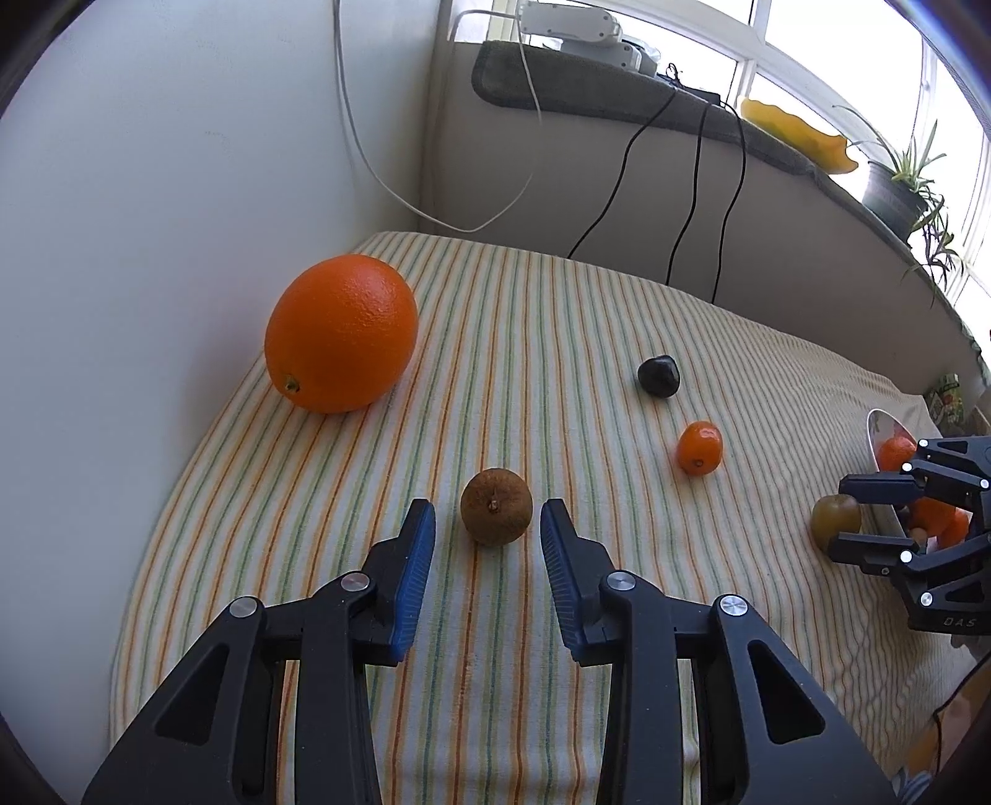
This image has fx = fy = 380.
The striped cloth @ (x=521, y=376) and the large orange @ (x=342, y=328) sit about 9cm from each other.
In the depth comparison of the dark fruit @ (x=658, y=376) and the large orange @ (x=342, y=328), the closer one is the large orange.
